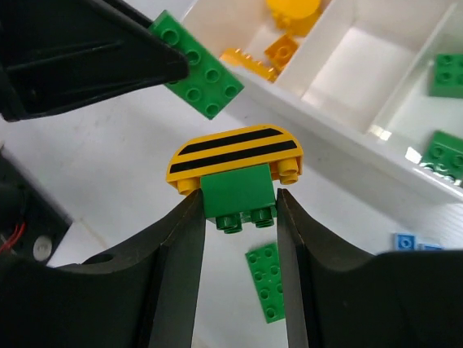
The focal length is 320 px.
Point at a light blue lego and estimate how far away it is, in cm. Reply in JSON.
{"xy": [404, 241], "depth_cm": 25.9}
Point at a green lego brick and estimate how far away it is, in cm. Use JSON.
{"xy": [263, 258], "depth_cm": 29.3}
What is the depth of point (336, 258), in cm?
7.1
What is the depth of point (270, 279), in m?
0.284
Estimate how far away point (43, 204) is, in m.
0.407
